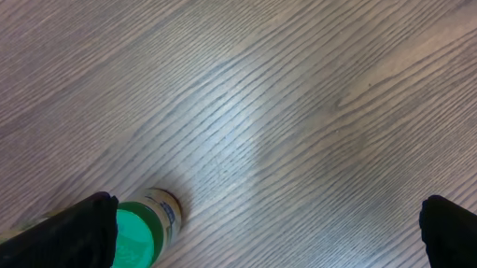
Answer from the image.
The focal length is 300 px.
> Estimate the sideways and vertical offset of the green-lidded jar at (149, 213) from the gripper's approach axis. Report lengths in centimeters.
11.7 cm to the left and 14.0 cm down.
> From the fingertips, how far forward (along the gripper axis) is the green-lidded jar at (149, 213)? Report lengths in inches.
5.3 in.
